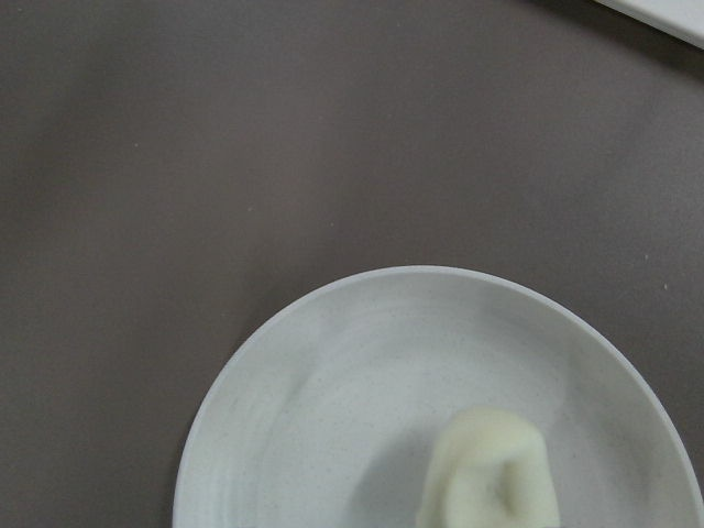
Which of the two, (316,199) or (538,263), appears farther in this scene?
(316,199)

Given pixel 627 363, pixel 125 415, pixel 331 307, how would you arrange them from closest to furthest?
pixel 627 363, pixel 331 307, pixel 125 415

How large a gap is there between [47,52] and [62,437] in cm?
22.3

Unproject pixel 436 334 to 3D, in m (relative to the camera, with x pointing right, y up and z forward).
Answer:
(0.036, -0.032, 0.223)

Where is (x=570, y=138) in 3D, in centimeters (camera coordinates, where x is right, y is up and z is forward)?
(10.1, 5.8, 23.8)

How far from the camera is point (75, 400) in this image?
0.836 ft

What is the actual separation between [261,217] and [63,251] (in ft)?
0.368

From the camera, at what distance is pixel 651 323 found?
0.215m

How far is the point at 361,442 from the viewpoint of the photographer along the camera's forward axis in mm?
223

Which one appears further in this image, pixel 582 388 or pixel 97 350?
pixel 97 350

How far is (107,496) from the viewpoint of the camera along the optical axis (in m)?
0.242

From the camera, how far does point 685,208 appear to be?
222 millimetres

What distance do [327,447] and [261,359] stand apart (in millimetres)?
49

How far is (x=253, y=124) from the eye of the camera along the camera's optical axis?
26.9 cm

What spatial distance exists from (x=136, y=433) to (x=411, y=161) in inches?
7.40

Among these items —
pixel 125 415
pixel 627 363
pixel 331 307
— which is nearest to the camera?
pixel 627 363

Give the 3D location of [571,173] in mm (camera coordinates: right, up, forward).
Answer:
(100, 41, 234)

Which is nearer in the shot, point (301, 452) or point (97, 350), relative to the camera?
point (301, 452)

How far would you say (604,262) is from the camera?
0.224m

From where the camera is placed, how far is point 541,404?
0.692ft

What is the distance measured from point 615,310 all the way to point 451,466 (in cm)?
9.7

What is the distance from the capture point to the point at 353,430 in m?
0.224

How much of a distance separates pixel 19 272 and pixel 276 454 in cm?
17.5
